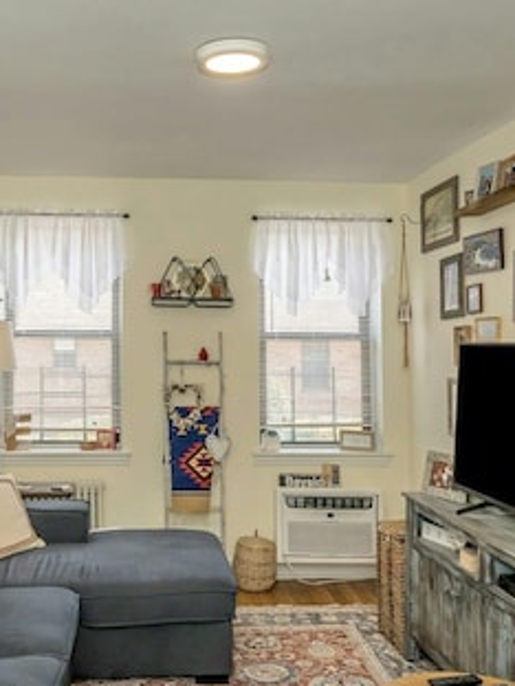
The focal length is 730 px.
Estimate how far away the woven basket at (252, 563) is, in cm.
447.1
